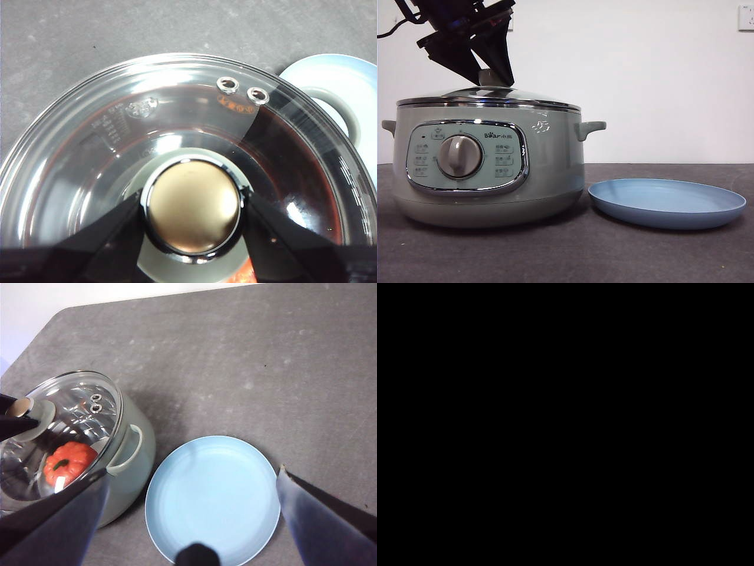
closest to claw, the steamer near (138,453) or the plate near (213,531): steamer
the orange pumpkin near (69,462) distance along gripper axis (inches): 9.0
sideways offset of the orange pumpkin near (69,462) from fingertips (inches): left 7.1
